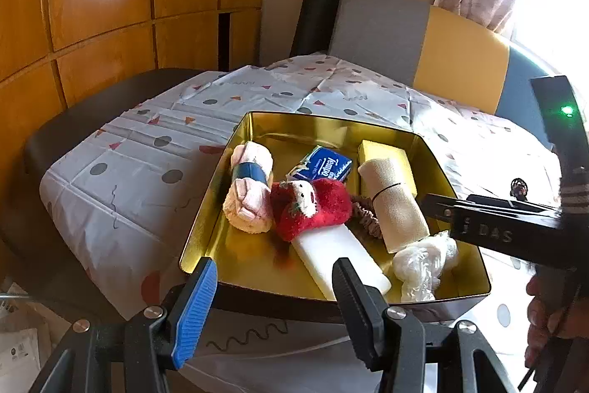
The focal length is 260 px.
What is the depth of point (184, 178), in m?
0.33
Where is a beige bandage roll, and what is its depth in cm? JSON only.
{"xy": [398, 206], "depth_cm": 23.9}
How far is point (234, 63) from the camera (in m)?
1.18
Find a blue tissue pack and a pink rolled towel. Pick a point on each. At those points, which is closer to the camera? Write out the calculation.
Blue tissue pack: pixel (321, 164), depth: about 30.7 cm
Pink rolled towel: pixel (248, 189), depth: about 25.4 cm
Comparison: 25.4 < 30.7
Closer to the camera: pink rolled towel
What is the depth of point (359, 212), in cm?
27.0
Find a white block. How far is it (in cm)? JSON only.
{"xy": [332, 247], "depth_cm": 23.5}
